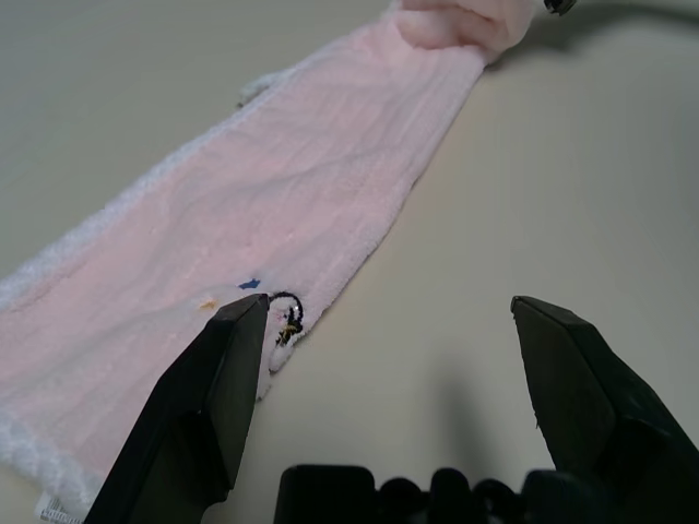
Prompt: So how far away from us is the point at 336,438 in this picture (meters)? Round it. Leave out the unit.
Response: 0.14

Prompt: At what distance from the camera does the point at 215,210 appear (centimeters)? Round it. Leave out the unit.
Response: 21

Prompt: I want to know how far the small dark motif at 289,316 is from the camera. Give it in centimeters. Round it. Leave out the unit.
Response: 17

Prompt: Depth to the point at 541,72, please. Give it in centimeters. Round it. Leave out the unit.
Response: 30

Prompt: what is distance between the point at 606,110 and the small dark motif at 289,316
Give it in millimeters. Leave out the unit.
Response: 245

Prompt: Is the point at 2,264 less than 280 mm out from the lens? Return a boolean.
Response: True

